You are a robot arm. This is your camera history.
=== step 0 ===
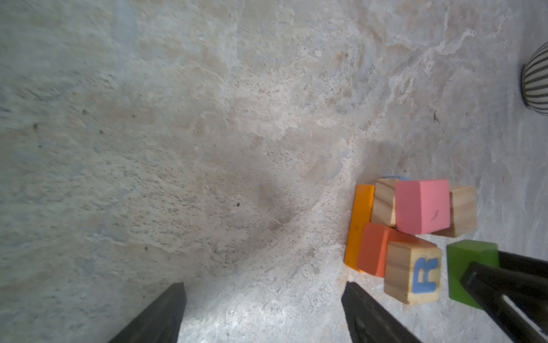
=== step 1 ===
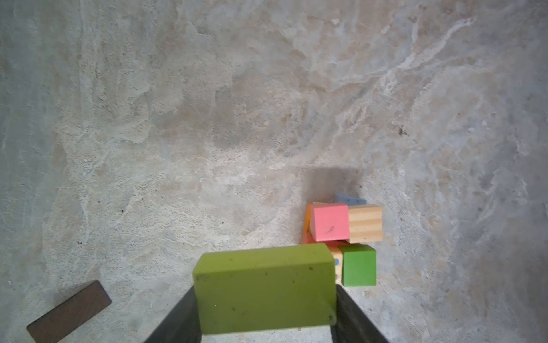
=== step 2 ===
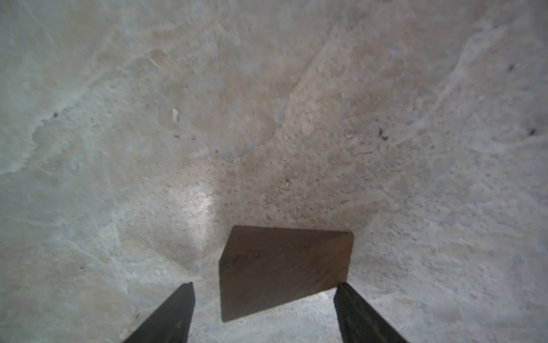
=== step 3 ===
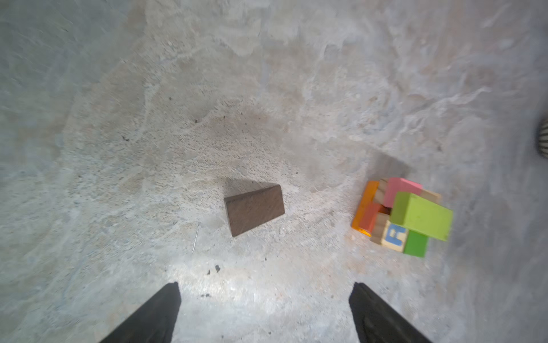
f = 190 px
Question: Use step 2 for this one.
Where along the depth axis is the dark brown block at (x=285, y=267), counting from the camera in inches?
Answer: 3.2 inches.

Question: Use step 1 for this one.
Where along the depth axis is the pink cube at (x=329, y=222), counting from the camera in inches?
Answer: 6.8 inches.

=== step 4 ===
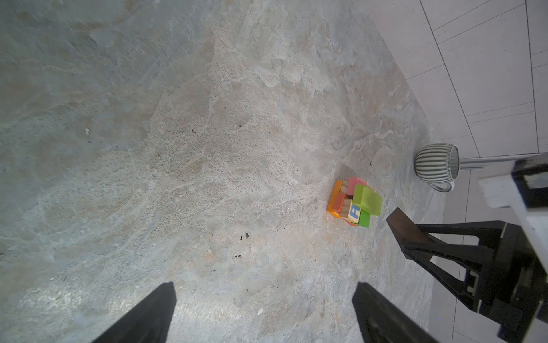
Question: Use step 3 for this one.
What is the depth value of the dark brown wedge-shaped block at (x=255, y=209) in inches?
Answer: 7.5 inches.

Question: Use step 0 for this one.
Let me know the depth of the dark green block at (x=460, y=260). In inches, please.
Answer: 5.1 inches.

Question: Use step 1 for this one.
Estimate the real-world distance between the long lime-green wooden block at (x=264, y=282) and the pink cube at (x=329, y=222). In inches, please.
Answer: 4.2 inches.

